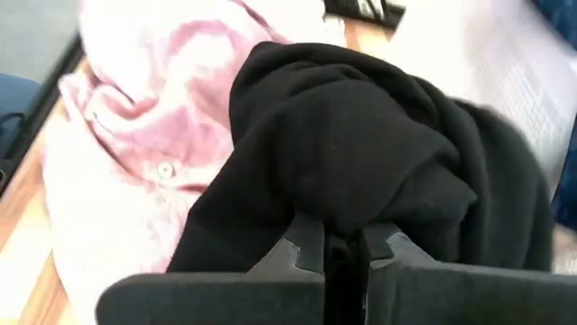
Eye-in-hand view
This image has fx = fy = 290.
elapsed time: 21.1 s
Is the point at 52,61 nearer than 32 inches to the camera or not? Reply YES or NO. YES
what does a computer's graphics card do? it handles the work of drawing images and video for the screen.
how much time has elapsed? 21.1 seconds
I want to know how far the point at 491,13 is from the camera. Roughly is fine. 11 inches
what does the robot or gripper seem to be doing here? it seems to be picking up or handling pieces of clothing or cloth.
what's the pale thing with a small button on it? it looks like a crumpled pink garment, maybe a shirt.
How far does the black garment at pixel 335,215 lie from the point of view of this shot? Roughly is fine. 3 inches
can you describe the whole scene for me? a dark gripper is at the bottom of the view, right up against a bunched black cloth. a crumpled pink garment with a button lies to the left, on what looks like a light wooden surface. the background is blurry, with some blue and whitish areas near the edges.
